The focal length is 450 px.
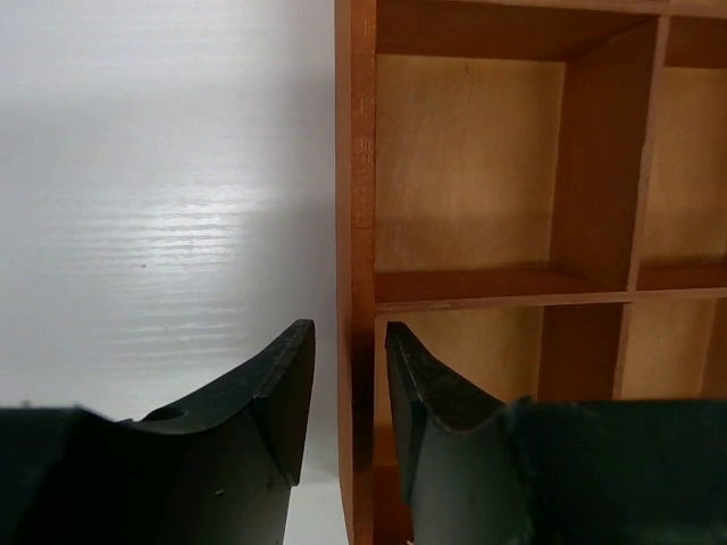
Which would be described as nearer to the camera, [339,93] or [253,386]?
[253,386]

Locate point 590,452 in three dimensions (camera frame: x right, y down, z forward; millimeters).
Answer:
(16, 13, 32)

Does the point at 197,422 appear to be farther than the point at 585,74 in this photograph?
No

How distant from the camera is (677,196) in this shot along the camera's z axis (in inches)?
6.87

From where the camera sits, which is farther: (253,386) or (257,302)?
(257,302)

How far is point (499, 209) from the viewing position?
163 mm

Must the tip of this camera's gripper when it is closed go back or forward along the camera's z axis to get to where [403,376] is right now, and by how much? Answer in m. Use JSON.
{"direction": "back", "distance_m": 0.056}

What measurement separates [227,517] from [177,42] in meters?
0.143

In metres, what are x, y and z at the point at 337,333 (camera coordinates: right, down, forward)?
(-0.010, 0.020, 0.161)

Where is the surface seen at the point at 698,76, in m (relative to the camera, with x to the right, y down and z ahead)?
(0.124, -0.076, 0.165)

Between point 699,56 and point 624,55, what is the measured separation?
0.044 metres

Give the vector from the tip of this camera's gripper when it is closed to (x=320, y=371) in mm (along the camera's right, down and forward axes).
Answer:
(-12, 19, 21)

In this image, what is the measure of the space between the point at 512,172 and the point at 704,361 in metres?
0.124

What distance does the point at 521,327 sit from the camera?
6.76 inches

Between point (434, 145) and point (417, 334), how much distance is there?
6.9 centimetres

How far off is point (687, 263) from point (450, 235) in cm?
10.4

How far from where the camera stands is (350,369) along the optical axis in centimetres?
11.7

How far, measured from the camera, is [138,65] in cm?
14.2

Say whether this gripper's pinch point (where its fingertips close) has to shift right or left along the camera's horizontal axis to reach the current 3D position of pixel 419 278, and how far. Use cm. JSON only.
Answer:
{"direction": "right", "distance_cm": 2.4}

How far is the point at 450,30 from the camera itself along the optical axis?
126 millimetres

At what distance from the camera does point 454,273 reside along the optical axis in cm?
16.0

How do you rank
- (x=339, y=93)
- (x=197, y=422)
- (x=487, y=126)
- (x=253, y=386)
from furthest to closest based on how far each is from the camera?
(x=487, y=126) > (x=339, y=93) > (x=253, y=386) > (x=197, y=422)

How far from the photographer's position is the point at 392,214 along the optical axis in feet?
0.517

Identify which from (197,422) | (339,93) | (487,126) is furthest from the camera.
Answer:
(487,126)

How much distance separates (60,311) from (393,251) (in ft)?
0.388

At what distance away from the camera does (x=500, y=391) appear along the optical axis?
0.579 feet

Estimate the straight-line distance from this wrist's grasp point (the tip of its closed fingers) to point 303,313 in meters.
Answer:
0.024
